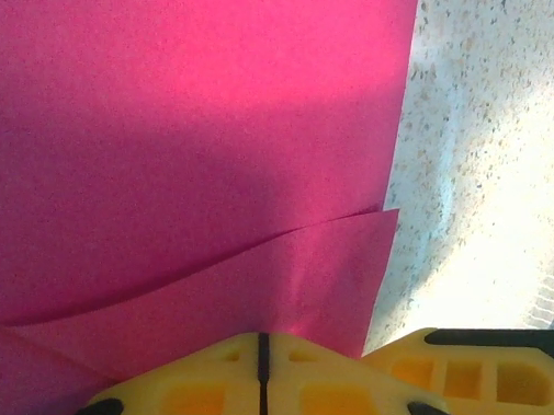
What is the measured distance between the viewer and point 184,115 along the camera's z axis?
0.066 meters

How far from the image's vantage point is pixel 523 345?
0.342 feet

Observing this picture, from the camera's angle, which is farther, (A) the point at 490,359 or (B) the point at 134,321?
(A) the point at 490,359

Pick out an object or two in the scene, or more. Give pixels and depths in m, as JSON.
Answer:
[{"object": "paper", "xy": [169, 122], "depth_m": 0.065}]

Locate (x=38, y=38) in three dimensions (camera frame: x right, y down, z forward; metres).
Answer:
(-0.028, -0.020, 0.049)

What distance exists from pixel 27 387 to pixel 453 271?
6.37 inches

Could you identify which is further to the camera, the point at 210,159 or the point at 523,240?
the point at 523,240

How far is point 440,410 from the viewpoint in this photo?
2.48 inches

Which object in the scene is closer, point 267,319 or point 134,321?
point 134,321

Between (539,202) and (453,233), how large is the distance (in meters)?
0.130

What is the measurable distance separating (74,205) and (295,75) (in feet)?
0.155

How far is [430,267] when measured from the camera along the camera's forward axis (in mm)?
159

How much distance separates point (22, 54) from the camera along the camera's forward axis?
0.157 feet

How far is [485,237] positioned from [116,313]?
179mm

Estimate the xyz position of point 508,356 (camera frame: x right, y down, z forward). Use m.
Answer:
(0.054, 0.035, 0.103)

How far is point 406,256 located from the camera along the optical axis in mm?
141

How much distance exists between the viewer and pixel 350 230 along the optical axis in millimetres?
111

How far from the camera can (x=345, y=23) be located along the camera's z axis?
89 mm
